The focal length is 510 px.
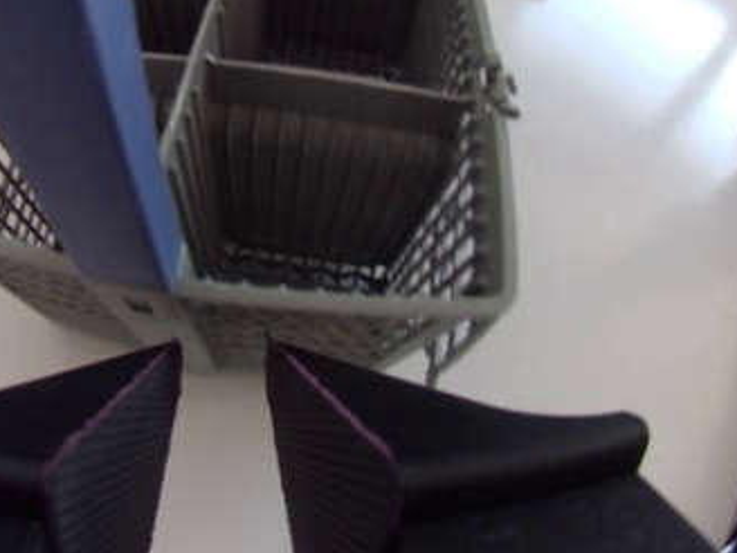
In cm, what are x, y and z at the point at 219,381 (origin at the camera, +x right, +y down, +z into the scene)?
(-5.8, 4.3, 19.5)

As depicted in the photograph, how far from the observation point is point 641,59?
0.325 m

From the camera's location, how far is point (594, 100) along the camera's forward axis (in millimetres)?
294

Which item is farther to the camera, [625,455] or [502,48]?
[502,48]

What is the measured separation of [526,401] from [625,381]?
6.2 centimetres

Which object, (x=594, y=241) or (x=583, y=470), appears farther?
(x=594, y=241)

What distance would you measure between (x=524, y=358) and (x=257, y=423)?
0.121 metres

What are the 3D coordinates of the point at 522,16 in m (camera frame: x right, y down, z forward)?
(0.117, -0.169, 0.310)

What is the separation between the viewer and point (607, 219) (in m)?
0.263

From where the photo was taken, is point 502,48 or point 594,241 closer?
point 594,241

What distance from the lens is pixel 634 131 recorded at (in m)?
0.293

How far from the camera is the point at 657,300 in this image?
0.253 meters

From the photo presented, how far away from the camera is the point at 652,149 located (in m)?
0.292

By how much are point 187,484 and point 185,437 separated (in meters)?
0.019

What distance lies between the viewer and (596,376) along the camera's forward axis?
0.231 metres

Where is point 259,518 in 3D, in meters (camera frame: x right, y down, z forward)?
(-0.037, 0.095, 0.181)

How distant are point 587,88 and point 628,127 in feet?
0.119

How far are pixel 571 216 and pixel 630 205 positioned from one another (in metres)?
0.048

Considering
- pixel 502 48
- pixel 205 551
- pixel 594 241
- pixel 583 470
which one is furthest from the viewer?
pixel 502 48

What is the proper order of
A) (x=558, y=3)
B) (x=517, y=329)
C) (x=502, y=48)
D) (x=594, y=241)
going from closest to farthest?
(x=517, y=329) → (x=594, y=241) → (x=502, y=48) → (x=558, y=3)

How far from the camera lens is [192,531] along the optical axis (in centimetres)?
17.3

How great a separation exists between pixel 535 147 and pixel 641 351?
0.405 feet

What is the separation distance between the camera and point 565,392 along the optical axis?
0.737ft
